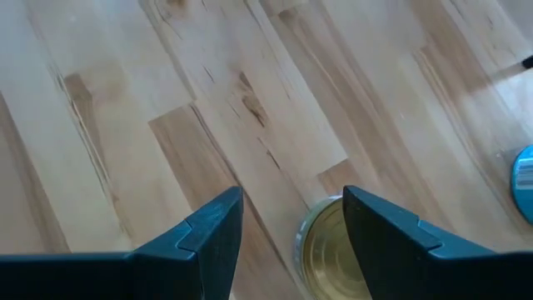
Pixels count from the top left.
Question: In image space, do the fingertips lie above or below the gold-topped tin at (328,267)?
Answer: above

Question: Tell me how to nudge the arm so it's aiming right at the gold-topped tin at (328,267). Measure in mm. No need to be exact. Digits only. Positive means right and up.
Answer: (27, -79)

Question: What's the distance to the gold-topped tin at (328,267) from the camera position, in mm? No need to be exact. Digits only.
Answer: 178

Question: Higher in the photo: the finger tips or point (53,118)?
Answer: point (53,118)

